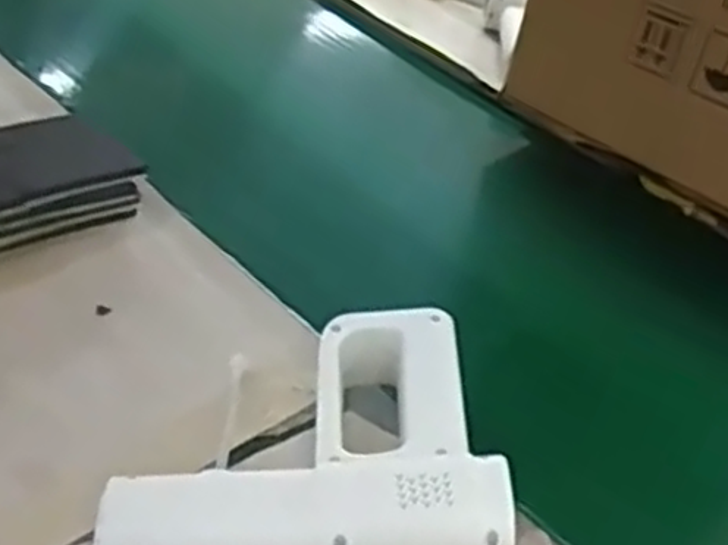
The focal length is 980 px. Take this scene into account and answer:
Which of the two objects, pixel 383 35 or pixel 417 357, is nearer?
pixel 417 357

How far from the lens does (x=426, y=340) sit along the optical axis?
619 millimetres

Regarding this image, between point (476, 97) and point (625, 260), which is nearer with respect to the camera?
point (625, 260)

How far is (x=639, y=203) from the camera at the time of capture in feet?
3.069

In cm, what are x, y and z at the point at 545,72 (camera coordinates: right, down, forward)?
(16.9, -18.6, 92.2)

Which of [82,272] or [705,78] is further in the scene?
[705,78]

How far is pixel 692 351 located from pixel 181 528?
518mm

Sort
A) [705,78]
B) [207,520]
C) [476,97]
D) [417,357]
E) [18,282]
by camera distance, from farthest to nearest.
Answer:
[476,97], [705,78], [18,282], [417,357], [207,520]

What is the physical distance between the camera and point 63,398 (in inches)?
22.46

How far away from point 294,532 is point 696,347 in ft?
1.583

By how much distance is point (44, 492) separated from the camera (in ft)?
1.779

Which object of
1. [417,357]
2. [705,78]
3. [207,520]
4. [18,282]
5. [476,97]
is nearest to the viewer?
[207,520]

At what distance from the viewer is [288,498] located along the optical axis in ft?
1.622

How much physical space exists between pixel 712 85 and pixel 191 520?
0.565m

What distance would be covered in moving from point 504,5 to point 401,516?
0.831 meters

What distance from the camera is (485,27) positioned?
1196mm

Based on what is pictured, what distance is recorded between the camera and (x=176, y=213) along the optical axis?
2.655 ft

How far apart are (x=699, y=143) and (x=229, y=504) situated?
53.0 centimetres

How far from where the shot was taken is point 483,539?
0.494 m

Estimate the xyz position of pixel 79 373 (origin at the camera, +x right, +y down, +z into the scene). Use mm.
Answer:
(-170, 61, 591)

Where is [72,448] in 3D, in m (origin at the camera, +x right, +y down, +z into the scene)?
(-0.165, 0.100, 0.556)

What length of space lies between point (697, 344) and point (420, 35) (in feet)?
1.664

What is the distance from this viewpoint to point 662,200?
937 mm
